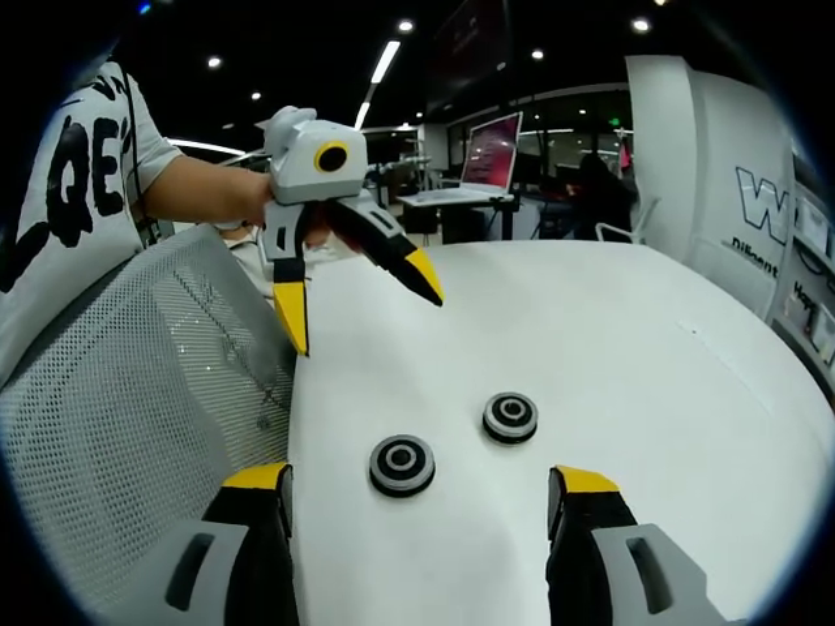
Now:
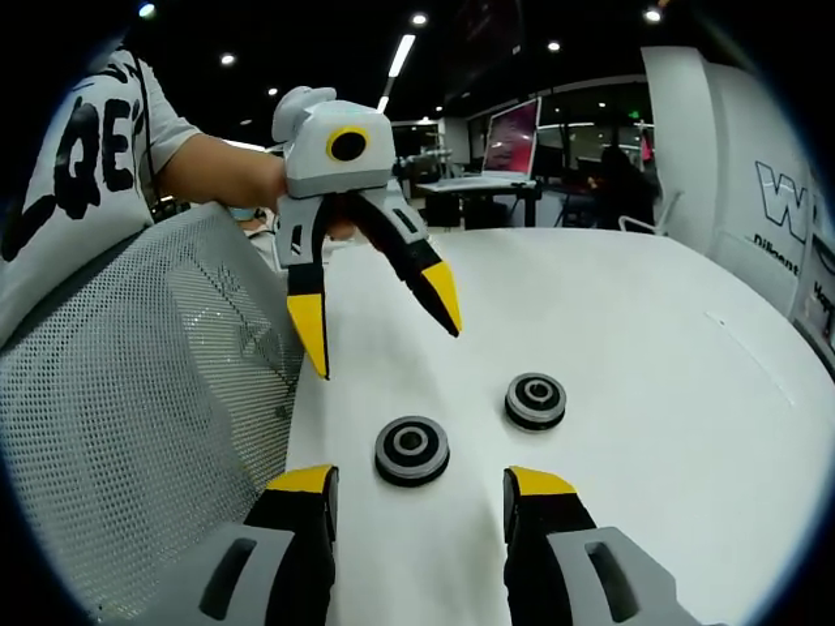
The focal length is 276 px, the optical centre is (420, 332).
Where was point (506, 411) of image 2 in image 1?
[484, 427]
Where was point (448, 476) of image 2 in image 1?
[434, 487]
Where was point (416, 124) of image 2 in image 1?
[396, 130]
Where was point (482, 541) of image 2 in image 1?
[470, 547]
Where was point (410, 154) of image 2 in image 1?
[389, 161]
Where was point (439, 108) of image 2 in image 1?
[419, 115]
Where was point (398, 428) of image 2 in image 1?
[390, 446]
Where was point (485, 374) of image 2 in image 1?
[465, 392]
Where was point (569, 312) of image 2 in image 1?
[543, 328]
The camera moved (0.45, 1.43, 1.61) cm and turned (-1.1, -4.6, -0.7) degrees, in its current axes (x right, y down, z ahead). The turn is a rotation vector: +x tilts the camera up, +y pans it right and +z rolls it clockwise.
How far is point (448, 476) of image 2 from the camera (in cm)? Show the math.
Same point in image 1: (434, 487)
Lens distortion: too large to triangulate
Depth by eye ~ 14.4 cm
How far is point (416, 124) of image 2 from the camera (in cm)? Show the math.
Same point in image 1: (396, 130)
Lens distortion: too large to triangulate
Depth by eye ~ 388.2 cm
